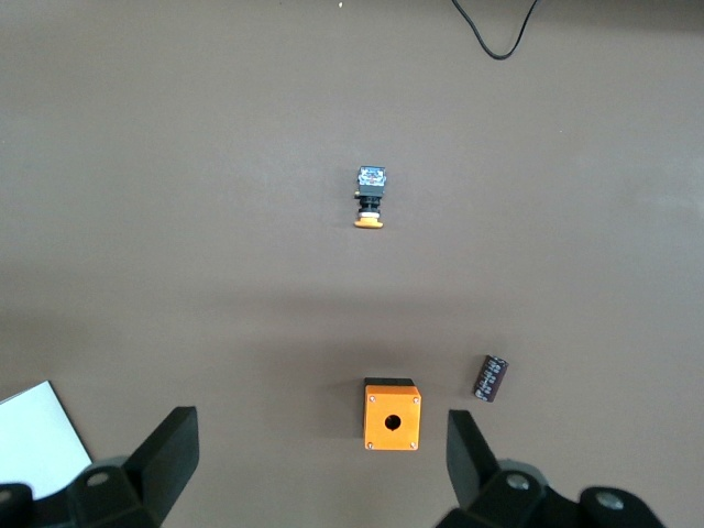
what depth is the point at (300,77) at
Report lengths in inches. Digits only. 23
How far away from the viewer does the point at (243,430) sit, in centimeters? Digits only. 62
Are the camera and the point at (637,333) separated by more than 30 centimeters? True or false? True.
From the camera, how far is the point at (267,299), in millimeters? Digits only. 607
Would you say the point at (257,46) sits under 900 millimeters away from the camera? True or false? True.
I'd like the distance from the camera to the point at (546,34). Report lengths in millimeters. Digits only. 586
